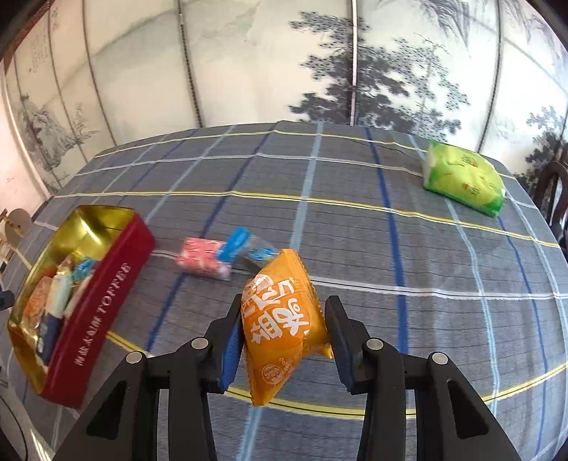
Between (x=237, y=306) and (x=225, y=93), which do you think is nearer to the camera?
(x=237, y=306)

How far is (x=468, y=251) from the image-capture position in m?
0.199

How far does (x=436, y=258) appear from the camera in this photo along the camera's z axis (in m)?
0.198

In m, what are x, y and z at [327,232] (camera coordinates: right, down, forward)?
(0.046, 0.002, 0.233)

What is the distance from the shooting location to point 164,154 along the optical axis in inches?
16.80

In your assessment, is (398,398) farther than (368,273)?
No

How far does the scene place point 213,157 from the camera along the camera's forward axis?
1.253ft

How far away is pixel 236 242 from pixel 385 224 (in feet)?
0.531

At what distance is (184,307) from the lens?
0.594 feet

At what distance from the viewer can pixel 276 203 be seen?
272mm

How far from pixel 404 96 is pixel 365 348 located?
0.665m

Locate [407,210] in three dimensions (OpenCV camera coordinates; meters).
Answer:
(0.153, -0.027, 0.251)

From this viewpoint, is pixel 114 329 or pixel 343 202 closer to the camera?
pixel 114 329

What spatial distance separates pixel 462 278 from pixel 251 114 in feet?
2.205

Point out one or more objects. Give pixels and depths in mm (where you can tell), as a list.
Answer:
- green pack (464,179): 233 mm
- dark chair (563,199)
- orange snack packet (281,328): 91 mm
- pink candy (202,260): 188 mm
- blue-wrapped candy (248,249): 196 mm

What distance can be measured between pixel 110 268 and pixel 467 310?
1.133ft

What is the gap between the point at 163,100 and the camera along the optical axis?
622 mm

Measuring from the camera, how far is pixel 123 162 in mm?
451
